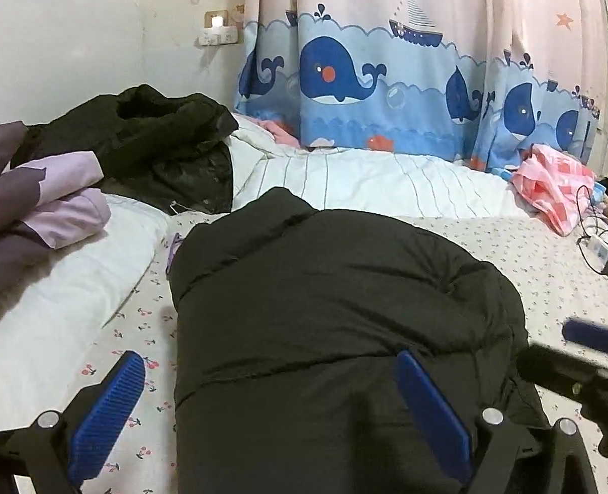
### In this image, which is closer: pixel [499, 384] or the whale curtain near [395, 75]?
pixel [499, 384]

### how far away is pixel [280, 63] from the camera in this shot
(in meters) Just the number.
0.895

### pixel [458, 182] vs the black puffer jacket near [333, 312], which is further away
pixel [458, 182]

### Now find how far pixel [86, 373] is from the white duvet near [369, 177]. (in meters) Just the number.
0.759

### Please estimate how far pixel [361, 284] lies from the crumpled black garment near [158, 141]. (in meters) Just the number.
0.509

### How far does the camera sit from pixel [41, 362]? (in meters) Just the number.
0.191

